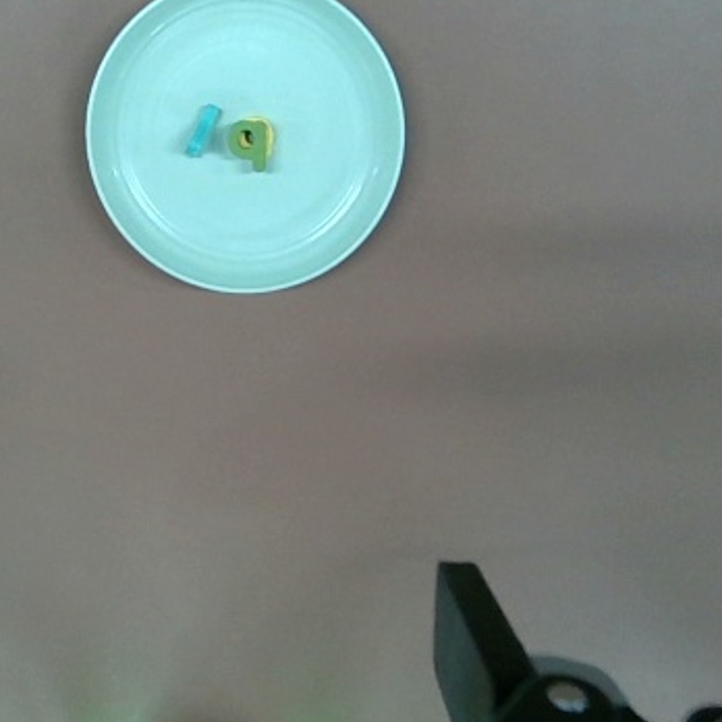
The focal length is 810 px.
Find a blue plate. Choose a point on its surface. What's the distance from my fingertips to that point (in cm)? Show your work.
Where the fingertips would meet: pixel (207, 579), depth ≈ 16.4 cm
Blue plate: pixel (247, 44), depth ≈ 50.2 cm
Forward = object depth - fingertip depth = 50.2 - 16.4 = 33.8 cm
Right of the fingertips ≈ 0.3 cm
Down from the fingertips ≈ -21.2 cm
Straight-line distance = √(forward² + right² + down²) = √(33.8² + 0.3² + (-21.2)²) = 39.9 cm
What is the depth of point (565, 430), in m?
0.59
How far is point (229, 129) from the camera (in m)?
0.52
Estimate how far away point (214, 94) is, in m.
0.51
